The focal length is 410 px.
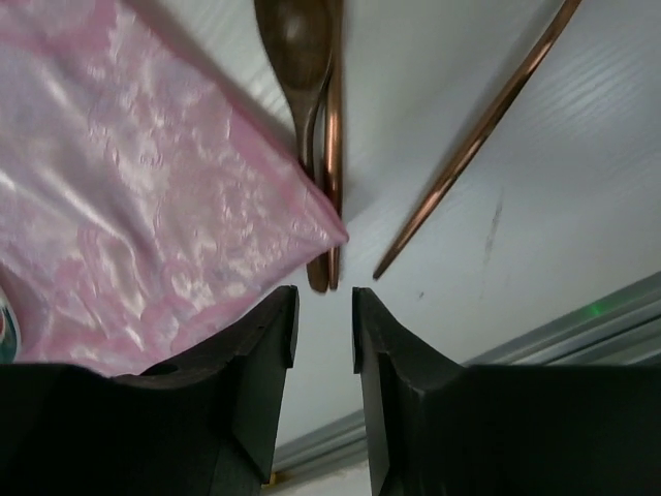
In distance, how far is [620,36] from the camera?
150 mm

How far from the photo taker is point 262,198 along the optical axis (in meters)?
0.199

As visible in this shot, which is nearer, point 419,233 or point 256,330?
point 256,330

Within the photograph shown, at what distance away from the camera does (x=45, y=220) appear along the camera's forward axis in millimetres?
220

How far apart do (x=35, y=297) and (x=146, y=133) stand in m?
0.152

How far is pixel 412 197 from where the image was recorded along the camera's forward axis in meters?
0.198

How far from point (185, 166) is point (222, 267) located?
6.0cm

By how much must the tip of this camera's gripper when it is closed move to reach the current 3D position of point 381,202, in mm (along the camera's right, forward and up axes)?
(27, 52, 40)

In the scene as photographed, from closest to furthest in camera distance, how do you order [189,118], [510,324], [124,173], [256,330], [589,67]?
[256,330] → [589,67] → [189,118] → [124,173] → [510,324]

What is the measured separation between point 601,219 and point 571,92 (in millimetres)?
66

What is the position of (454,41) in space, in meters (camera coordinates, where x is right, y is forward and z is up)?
(0.045, 0.159, 0.080)

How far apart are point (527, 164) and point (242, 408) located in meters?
0.163

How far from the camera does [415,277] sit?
0.225 metres

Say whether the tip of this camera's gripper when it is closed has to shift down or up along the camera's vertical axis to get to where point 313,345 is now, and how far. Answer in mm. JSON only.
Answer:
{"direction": "down", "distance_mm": 47}

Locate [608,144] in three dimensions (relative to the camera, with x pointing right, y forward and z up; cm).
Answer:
(11.5, 17.2, 4.3)

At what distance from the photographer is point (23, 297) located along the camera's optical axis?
10.20 inches

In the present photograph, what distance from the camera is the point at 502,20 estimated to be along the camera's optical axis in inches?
5.99

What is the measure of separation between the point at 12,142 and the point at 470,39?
0.687 feet

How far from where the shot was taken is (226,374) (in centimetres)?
7.2

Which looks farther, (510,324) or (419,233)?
(510,324)

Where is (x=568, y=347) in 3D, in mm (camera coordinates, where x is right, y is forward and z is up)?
(135, 236, -60)

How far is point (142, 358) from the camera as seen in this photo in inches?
11.22

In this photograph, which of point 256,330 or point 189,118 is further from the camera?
point 189,118

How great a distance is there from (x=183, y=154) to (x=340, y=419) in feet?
0.731

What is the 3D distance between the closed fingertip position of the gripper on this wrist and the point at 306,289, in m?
0.092

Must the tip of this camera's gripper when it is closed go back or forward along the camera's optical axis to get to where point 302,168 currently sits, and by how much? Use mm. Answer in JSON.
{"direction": "forward", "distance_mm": 40}

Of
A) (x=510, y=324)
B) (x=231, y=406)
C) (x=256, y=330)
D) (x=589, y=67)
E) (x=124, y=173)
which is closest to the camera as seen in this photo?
(x=231, y=406)
